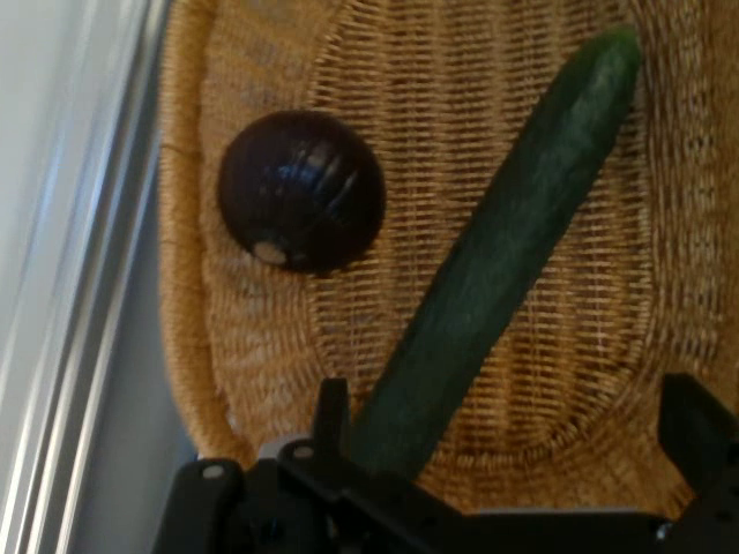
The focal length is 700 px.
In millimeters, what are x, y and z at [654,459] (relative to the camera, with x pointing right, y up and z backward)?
(119, -78, -297)

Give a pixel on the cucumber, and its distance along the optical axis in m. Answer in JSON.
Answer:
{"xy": [497, 254], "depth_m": 0.293}

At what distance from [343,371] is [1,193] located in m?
0.298

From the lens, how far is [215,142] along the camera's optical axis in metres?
0.355

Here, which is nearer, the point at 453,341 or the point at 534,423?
the point at 453,341

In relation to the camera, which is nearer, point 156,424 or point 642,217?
point 642,217

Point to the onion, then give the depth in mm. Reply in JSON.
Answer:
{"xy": [301, 189], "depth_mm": 305}

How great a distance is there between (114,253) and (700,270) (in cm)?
35.5

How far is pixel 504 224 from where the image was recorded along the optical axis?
296mm

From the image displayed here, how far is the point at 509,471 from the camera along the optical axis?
12.97 inches

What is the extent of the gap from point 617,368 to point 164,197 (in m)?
0.225

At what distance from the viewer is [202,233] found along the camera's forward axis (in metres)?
0.346

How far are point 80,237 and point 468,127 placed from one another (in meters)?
0.275

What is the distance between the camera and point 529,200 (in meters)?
0.297

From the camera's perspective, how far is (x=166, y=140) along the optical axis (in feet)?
1.096

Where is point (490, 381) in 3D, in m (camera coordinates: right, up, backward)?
(0.058, -0.051, -0.338)

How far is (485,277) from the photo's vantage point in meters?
0.291

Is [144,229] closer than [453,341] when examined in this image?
No

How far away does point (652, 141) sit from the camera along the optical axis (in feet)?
1.050
